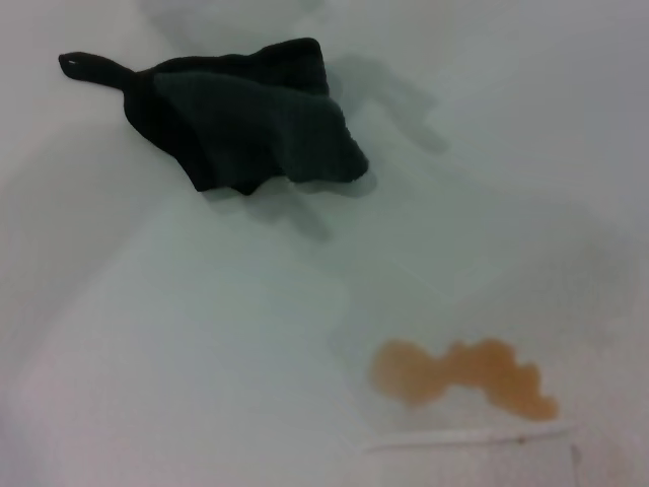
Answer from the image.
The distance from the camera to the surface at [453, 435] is 0.227 m.
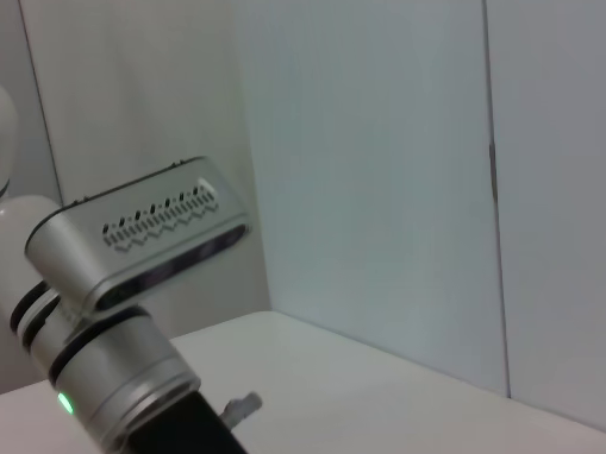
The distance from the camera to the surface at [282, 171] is 0.864 m.
